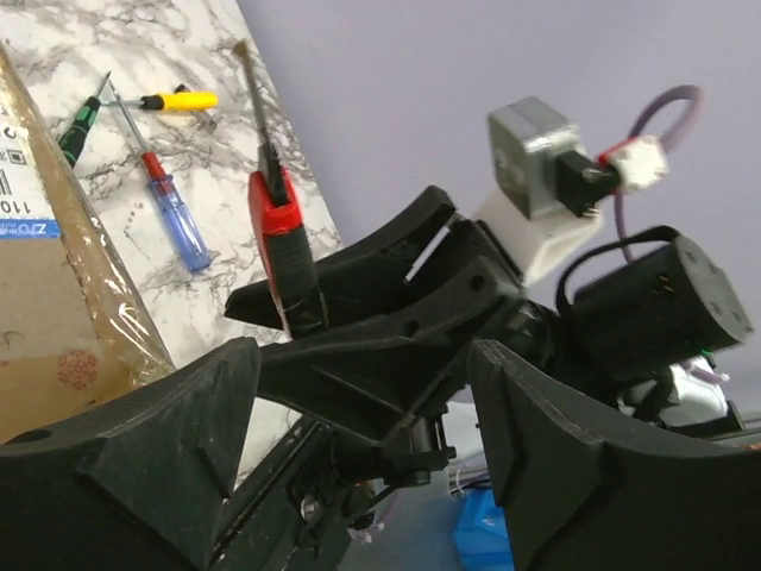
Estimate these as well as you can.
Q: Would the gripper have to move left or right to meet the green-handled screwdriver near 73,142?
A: left
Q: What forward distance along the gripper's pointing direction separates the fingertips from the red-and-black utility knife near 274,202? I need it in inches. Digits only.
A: 1.6
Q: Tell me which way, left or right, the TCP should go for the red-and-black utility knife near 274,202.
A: left
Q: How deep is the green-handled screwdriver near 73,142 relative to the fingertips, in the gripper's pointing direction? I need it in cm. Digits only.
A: 25.2
